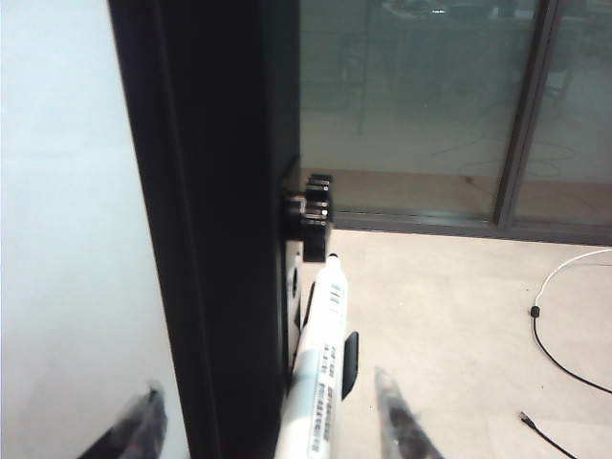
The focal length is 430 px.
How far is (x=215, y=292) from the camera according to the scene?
10.0 centimetres

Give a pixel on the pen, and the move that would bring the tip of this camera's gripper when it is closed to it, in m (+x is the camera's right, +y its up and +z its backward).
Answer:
[321,355], offset (0.012, 0.001, -0.029)

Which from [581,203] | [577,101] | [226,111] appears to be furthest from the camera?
[581,203]

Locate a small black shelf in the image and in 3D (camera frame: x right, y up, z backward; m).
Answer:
(350, 362), at (0.012, -0.040, -0.131)

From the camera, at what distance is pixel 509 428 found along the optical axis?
1.071 meters

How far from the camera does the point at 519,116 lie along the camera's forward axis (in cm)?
168.6

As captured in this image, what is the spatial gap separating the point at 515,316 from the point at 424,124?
2.633ft

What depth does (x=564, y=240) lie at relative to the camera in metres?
1.898

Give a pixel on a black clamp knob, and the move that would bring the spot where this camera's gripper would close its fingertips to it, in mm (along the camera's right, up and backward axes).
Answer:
[312, 205], offset (9, 42, -3)

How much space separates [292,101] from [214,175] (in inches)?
0.97

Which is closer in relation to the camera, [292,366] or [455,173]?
[292,366]

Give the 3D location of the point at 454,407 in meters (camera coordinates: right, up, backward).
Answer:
(0.369, -0.462, -1.125)

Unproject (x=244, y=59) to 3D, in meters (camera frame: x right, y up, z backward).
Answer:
(-0.011, 0.028, -0.073)

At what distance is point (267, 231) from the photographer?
90 mm

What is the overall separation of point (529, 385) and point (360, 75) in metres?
1.207

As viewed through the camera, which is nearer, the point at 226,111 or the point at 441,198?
the point at 226,111

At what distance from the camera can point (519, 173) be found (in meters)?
1.781

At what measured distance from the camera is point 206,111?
0.079 m

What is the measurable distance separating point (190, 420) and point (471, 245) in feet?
6.177

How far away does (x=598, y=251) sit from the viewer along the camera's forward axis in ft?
6.126

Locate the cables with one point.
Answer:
(535,313)
